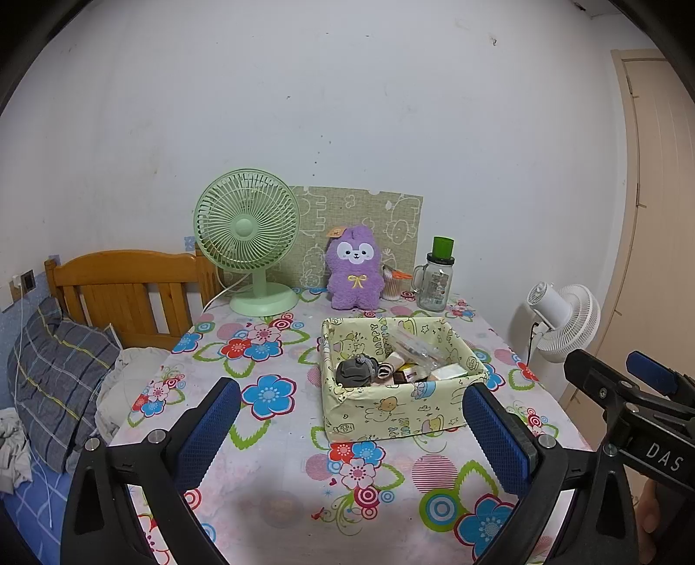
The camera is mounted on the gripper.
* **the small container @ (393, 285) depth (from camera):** 69.3 cm
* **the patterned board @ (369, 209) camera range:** 68.9 cm
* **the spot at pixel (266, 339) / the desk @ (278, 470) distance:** 28.7 cm
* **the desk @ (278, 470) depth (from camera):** 25.5 cm
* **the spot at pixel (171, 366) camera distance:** 38.7 cm
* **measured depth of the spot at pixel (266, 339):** 50.3 cm
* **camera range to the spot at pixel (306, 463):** 26.8 cm
